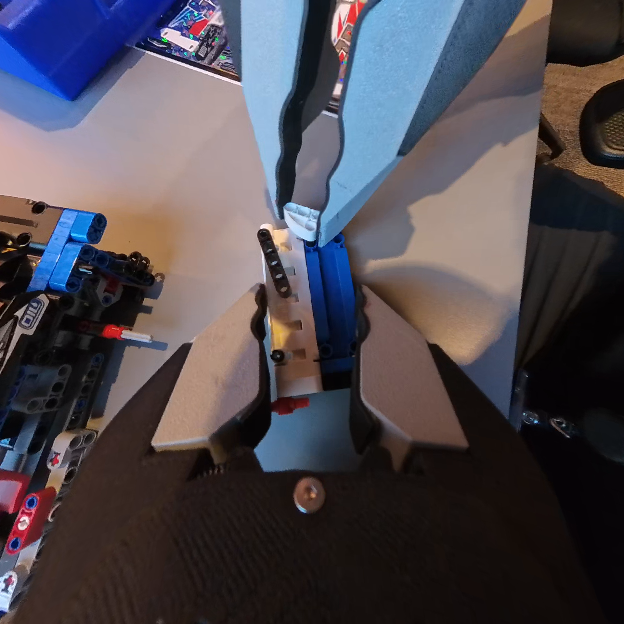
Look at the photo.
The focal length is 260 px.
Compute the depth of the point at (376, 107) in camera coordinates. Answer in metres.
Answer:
0.089 meters
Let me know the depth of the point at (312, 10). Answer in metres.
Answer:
0.083 meters
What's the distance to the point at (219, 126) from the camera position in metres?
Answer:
0.188 meters
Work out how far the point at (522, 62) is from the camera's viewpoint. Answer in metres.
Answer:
0.187 meters
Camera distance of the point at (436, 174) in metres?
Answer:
0.170 meters
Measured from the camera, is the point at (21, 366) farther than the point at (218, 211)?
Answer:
No
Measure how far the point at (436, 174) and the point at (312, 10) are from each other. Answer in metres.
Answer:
0.119 meters
